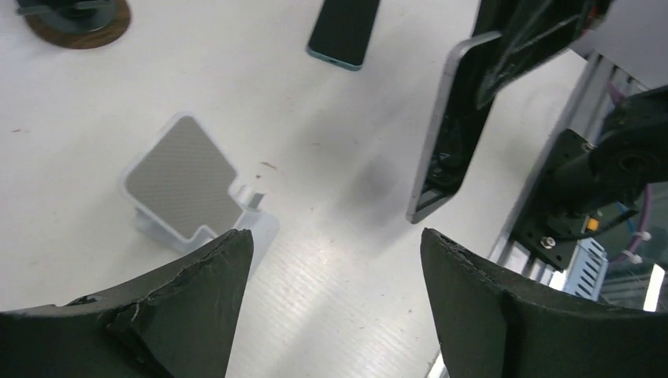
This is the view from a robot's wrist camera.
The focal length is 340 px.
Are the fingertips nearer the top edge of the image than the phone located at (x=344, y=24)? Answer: No.
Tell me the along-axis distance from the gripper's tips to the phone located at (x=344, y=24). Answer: I'd say 13.6 in.
